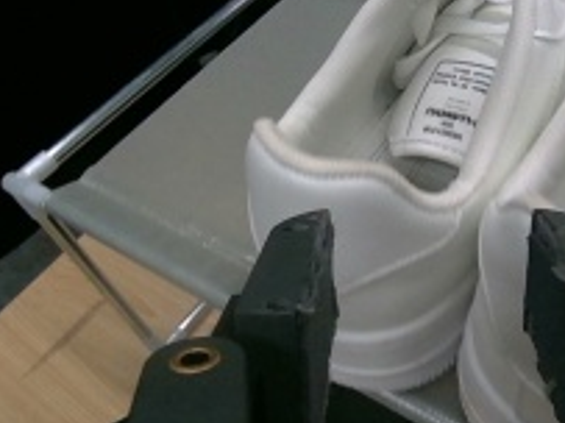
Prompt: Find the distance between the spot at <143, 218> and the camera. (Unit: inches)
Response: 12.3 inches.

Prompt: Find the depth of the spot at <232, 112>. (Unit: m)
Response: 0.362 metres.

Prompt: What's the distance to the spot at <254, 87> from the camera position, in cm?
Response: 37.4 centimetres.

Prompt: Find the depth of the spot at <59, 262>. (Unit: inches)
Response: 22.8 inches.

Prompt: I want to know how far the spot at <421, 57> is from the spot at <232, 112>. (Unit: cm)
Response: 14.9 centimetres.

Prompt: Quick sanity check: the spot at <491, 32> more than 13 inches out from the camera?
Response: No.

